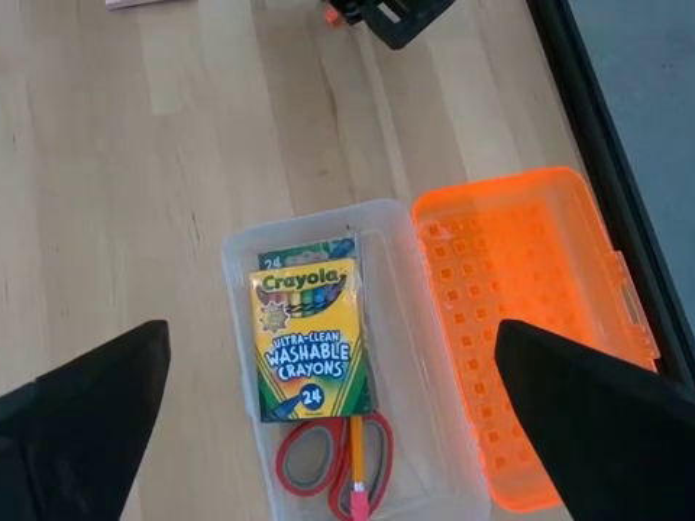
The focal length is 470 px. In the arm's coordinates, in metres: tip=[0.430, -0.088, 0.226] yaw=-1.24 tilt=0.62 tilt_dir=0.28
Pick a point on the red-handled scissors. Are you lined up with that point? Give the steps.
Red-handled scissors: at (327, 429)
Spot straight below the gripper: (294, 369)
Gap right in the picture ≈ 0.024 m
Gap up in the picture ≈ -0.038 m
Picture right, in the arm's axes = (cos(yaw), sin(yaw)) = (cos(-1.24), sin(-1.24)) = (0.325, -0.946)
Picture up, in the arm's axes = (-sin(yaw), cos(yaw)) = (0.946, 0.325)
Move = gap right × picture right + gap up × picture up = 0.024 × (0.325, -0.946) + (-0.038) × (0.946, 0.325) = (-0.028, -0.035) m
New position = tip + move = (0.430, -0.088) + (-0.028, -0.035) = (0.402, -0.123) m
Distance to move = √((-0.028)² + (-0.035)²) = 0.045 m
Lined up (within 0.02 m)? 0.045 ≥ 0.02, so no
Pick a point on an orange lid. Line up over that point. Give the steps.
Orange lid: at (524, 262)
Spot straight below the gripper: (294, 369)
Gap right in the picture ≈ 0.177 m
Gap up in the picture ≈ 0.081 m
Picture right, in the arm's axes = (cos(yaw), sin(yaw)) = (cos(-1.24), sin(-1.24)) = (0.325, -0.946)
Picture up, in the arm's axes = (-sin(yaw), cos(yaw)) = (0.946, 0.325)
Move = gap right × picture right + gap up × picture up = 0.177 × (0.325, -0.946) + 0.081 × (0.946, 0.325) = (0.134, -0.141) m
New position = tip + move = (0.430, -0.088) + (0.134, -0.141) = (0.564, -0.229) m
Distance to move = √(0.134² + (-0.141)²) = 0.195 m
Lined up before moving (within 0.02 m)? 0.195 ≥ 0.02, so no
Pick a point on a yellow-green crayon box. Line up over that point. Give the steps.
Yellow-green crayon box: at (312, 356)
Spot straight below the gripper: (294, 369)
Gap right in the picture ≈ 0.011 m
Gap up in the picture ≈ 0.008 m
Picture right, in the arm's axes = (cos(yaw), sin(yaw)) = (cos(-1.24), sin(-1.24)) = (0.325, -0.946)
Picture up, in the arm's axes = (-sin(yaw), cos(yaw)) = (0.946, 0.325)
Move = gap right × picture right + gap up × picture up = 0.011 × (0.325, -0.946) + 0.008 × (0.946, 0.325) = (0.011, -0.008) m
New position = tip + move = (0.430, -0.088) + (0.011, -0.008) = (0.441, -0.096) m
Distance to move = √(0.011² + (-0.008)²) = 0.014 m
Lined up before moving (within 0.02 m)? 0.014 < 0.02, so yes
